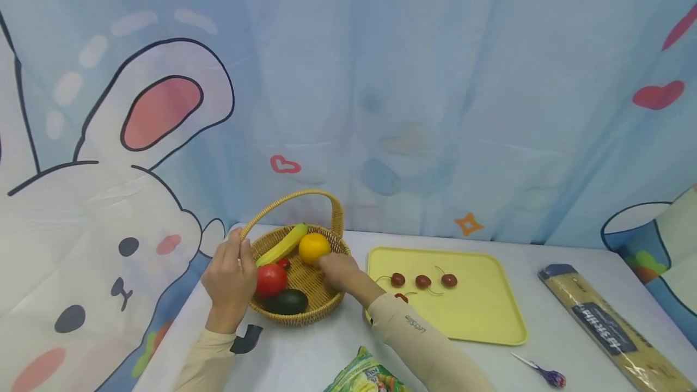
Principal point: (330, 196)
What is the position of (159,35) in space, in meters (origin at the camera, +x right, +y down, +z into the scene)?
(-0.287, -0.299, 0.448)

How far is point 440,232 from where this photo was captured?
28.31 inches

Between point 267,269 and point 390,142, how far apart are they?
40.0 centimetres

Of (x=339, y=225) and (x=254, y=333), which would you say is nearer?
(x=254, y=333)

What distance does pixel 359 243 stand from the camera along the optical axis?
74.8 cm

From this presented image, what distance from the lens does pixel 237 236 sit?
1.409 feet

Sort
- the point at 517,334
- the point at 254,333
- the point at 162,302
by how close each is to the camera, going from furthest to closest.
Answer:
the point at 162,302 → the point at 517,334 → the point at 254,333

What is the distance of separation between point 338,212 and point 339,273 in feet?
0.476

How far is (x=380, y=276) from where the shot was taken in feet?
2.074

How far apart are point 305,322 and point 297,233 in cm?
21.8

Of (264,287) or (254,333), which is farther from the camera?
(264,287)

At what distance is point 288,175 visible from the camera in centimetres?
63.4

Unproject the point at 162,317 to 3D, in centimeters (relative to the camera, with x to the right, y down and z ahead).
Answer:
(-35.8, 28.9, 57.2)

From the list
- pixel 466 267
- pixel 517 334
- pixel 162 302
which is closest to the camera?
pixel 517 334

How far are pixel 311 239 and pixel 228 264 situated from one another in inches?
9.96

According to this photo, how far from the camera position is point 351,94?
0.492 metres

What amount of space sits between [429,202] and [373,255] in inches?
8.00

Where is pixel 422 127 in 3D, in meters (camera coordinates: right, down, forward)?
(0.174, -0.142, 0.501)

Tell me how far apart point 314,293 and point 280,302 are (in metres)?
0.103

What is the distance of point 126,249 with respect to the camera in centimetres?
49.5

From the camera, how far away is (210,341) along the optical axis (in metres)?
0.382

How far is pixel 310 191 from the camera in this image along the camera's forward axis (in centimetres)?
48.3
